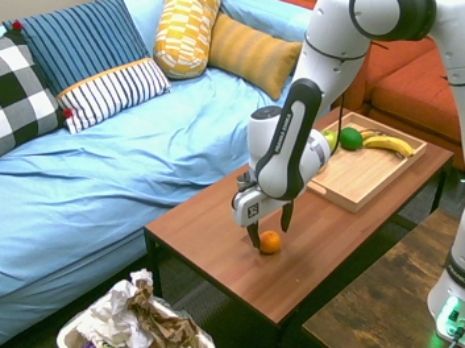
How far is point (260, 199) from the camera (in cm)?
115.3
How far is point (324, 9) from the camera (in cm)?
85.1
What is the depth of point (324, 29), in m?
0.858
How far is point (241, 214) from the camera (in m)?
1.130
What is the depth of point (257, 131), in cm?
105.9
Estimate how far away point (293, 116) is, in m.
0.919
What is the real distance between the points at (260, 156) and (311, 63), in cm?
26.0
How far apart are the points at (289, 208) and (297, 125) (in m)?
0.363
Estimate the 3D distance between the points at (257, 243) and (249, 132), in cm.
28.7
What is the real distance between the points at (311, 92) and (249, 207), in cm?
34.9
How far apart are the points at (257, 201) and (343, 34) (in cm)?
44.0
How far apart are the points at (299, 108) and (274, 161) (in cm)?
11.8
